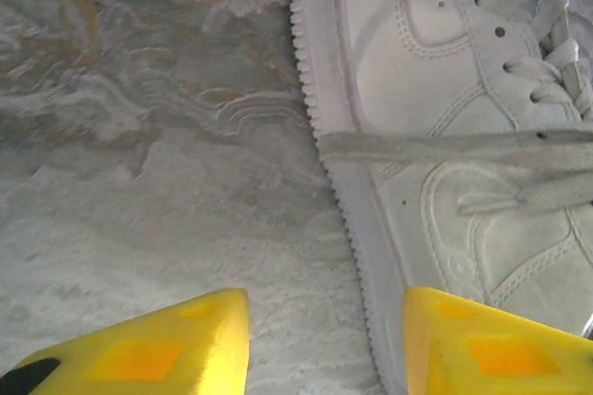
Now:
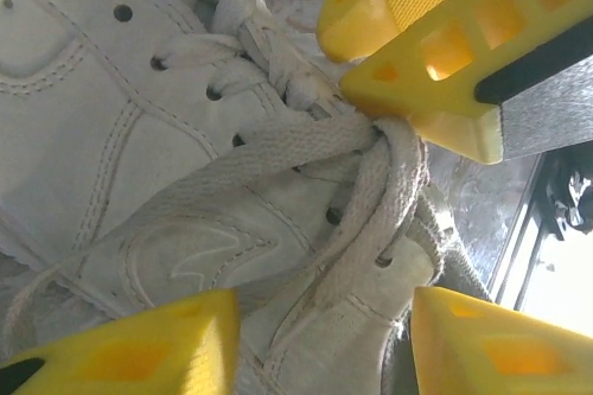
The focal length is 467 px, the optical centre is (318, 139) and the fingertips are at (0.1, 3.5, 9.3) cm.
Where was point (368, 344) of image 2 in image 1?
[589, 300]
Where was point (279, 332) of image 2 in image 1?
[520, 269]
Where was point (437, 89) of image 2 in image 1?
out of view
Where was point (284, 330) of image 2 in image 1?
[525, 268]
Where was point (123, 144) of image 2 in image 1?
[463, 107]
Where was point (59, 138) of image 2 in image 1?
[426, 88]
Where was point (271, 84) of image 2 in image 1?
[575, 106]
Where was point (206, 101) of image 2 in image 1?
[528, 101]
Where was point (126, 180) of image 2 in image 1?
[455, 129]
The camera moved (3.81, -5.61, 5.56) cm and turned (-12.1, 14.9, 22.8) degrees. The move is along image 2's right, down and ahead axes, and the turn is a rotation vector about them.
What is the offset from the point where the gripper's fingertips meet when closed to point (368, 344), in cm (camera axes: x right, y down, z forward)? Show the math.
Same point in image 1: (589, 300)
Lens distortion: small
Corrected for the turn = (589, 300) rotated by (12.1, -14.9, -22.8) degrees = (459, 108)
Shift in y = 108 - 344 = -236 px
Pixels from centre = 108 - 139 = -31 px
Depth = (focal length * move down - pixels from centre * move ahead) / shift = (467 * (-5.61) - (-31) * 5.56) / (-236) = (-2619.87 - (-172.36)) / (-236) = -2447.51 / (-236) = 10.4 cm
Right of the camera = (x - centre x) * depth / focal length = (368 - 318) * 10.4 / 467 = 1.1 cm
Down from the camera = (y - centre y) * depth / focal length = (344 - 139) * 10.4 / 467 = 4.6 cm
From the fingertips = (right, down, depth) - fingertips = (1.1, 4.6, 10.4) - (0.1, 3.5, 9.3) = (1.0, 1.1, 1.1) cm
Between the fingers? maybe
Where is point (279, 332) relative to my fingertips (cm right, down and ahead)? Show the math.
Same point in image 1: (520, 269)
Lens distortion: small
Corrected for the turn = (520, 269) rotated by (12.1, -14.9, -22.8) degrees = (400, 107)
Shift in y = 107 - 332 = -225 px
Pixels from centre = 107 - 139 = -32 px
Depth = (focal length * move down - pixels from centre * move ahead) / shift = (467 * (-5.61) - (-32) * 5.56) / (-225) = (-2619.87 - (-177.92)) / (-225) = -2441.95 / (-225) = 10.9 cm
Right of the camera = (x - centre x) * depth / focal length = (279 - 318) * 10.9 / 467 = -0.9 cm
Down from the camera = (y - centre y) * depth / focal length = (332 - 139) * 10.9 / 467 = 4.5 cm
From the fingertips = (right, down, depth) - fingertips = (-0.9, 4.5, 10.9) - (0.1, 3.5, 9.3) = (-1.0, 1.0, 1.6) cm
Between the fingers? maybe
